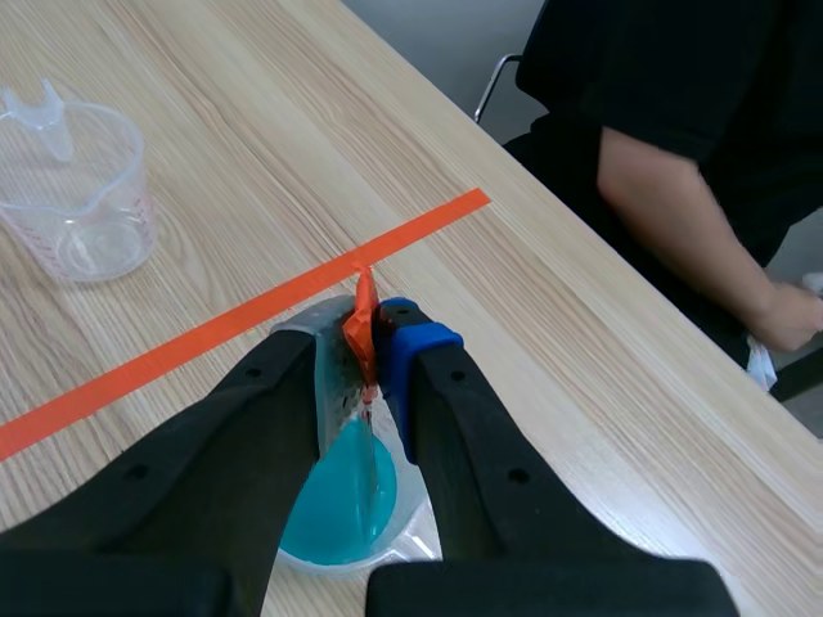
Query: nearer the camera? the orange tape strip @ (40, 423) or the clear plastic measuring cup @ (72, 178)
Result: orange tape strip
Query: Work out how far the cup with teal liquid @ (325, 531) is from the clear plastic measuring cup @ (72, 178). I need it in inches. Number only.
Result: 12.4
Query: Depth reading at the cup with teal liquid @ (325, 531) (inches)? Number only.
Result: 10.9
